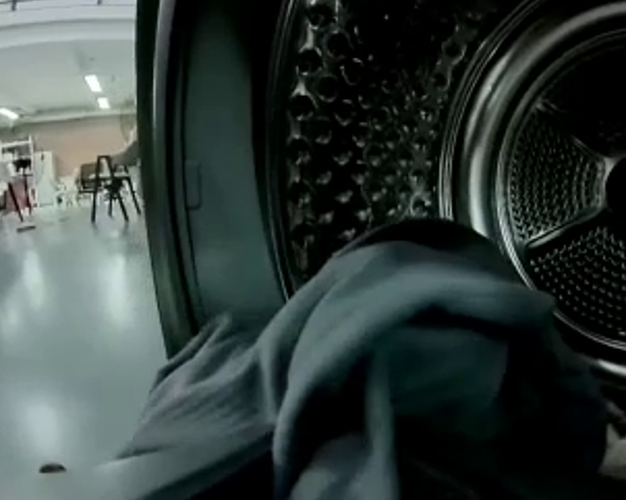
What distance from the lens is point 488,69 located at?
38.9cm

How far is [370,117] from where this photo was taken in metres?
0.385

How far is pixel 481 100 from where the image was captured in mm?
413

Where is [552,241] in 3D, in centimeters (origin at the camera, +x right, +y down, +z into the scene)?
(34.9, -1.6, 38.7)

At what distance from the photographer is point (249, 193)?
9.04 inches

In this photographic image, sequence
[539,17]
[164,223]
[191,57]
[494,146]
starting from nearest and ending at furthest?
[191,57]
[164,223]
[539,17]
[494,146]

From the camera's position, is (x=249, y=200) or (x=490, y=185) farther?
(x=490, y=185)

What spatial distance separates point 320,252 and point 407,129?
219 mm

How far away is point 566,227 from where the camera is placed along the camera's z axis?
36.6 centimetres

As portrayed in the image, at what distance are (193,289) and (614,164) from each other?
1.631ft

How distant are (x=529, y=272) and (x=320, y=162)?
0.360m

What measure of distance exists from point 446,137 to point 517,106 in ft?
0.394

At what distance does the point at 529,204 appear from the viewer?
0.414 metres

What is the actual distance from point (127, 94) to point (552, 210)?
570.3 centimetres

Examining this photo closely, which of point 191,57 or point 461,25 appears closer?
point 191,57

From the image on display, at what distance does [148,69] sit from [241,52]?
63 millimetres

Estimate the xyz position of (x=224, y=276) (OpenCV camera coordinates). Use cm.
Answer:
(-6.4, 1.9, 22.3)

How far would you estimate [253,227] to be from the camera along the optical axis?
9.29 inches

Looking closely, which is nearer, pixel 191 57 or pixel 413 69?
pixel 191 57

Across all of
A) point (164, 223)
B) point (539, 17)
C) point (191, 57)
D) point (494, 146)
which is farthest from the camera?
point (494, 146)

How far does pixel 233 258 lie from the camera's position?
8.94 inches

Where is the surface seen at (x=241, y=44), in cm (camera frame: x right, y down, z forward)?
(-4.5, -12.7, 17.4)

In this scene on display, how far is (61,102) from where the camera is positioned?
4.021 m
